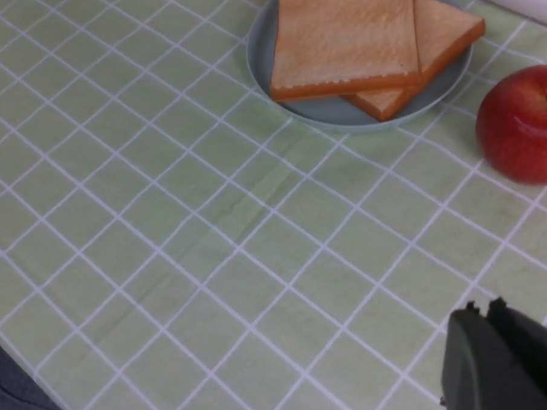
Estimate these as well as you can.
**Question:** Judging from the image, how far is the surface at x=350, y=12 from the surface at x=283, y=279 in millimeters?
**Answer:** 227

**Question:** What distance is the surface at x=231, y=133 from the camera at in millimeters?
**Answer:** 461

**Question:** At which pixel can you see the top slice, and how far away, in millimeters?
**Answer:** x=344, y=41, 440 millimetres

